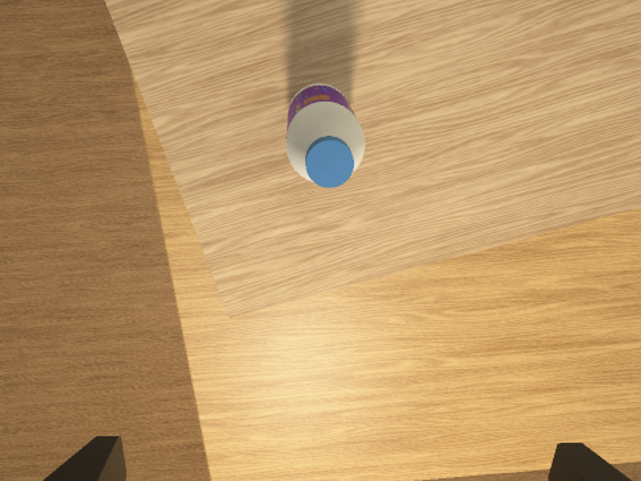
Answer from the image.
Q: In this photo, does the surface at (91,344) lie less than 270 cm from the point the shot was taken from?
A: Yes
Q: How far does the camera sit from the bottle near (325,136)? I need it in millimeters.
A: About 374 mm
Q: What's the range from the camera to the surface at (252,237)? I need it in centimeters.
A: About 57.0 cm
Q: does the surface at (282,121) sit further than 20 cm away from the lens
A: Yes
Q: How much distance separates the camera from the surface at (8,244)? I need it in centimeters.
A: About 135.9 cm
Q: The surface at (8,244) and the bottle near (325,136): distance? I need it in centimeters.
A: About 122.4 cm
